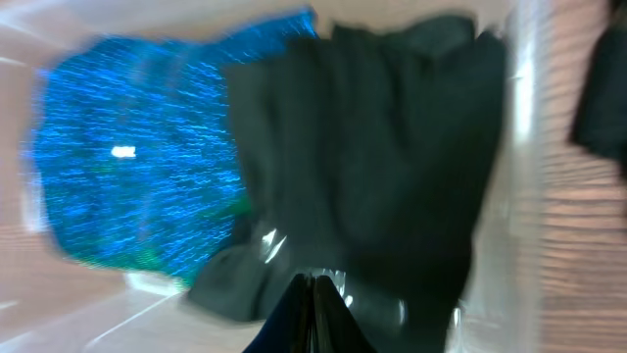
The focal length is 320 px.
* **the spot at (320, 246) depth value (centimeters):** 21.6
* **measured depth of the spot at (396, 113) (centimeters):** 21.8
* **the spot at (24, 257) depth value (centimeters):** 46.9
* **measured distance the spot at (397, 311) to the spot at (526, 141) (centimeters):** 14.3
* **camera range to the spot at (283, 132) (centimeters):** 21.9
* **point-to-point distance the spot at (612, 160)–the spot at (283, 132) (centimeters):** 20.7
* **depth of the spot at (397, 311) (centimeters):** 21.2
